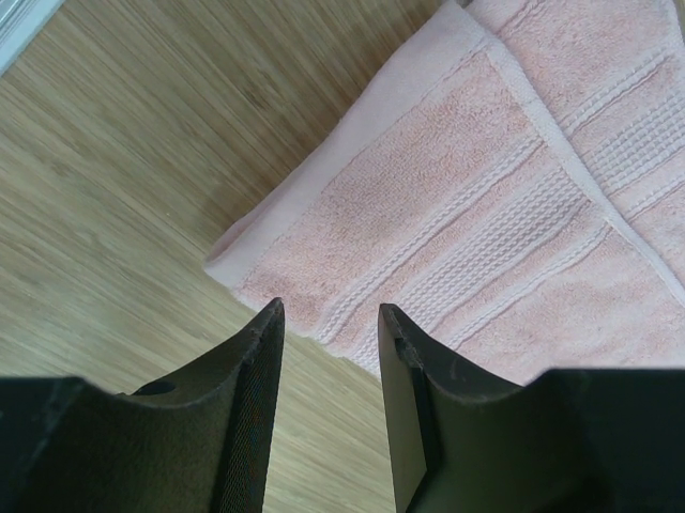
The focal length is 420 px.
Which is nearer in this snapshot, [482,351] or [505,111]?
[505,111]

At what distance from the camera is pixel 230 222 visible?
0.18 meters

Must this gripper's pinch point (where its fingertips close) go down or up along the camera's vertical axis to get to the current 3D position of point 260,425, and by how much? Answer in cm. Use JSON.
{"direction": "down", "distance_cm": 2.1}

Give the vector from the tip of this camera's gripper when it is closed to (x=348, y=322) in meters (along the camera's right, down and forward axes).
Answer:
(0.006, 0.012, 0.051)

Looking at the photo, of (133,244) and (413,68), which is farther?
(133,244)

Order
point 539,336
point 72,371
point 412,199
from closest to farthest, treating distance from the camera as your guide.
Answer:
1. point 412,199
2. point 72,371
3. point 539,336

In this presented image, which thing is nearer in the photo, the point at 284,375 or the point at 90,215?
the point at 90,215

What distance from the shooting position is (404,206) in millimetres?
176

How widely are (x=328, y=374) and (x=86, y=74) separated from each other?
178mm

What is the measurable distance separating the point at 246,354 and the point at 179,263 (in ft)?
0.34

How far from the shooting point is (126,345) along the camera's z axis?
20.3cm

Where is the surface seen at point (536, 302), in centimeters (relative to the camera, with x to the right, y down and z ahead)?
(9.8, 2.2, 21.2)

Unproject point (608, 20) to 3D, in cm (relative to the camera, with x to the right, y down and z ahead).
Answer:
(9.8, -8.8, 15.3)

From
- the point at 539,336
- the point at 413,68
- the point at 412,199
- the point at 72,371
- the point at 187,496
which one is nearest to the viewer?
the point at 187,496

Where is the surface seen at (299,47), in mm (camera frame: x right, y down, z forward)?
(-16, -74, 146)

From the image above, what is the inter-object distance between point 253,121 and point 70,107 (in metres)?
0.06

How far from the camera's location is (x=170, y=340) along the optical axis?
0.21 metres

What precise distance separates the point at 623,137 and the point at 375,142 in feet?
0.35

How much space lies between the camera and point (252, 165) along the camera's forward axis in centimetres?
16.6

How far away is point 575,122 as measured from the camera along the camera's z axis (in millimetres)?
170

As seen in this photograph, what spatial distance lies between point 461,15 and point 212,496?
156 millimetres

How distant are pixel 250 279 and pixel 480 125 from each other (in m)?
0.11

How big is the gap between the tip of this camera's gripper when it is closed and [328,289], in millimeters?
41

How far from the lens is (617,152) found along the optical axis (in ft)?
0.59

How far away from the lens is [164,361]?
212mm

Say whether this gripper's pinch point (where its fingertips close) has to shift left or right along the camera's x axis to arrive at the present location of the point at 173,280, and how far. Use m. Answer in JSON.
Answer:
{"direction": "left", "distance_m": 0.073}

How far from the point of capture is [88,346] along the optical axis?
0.20m
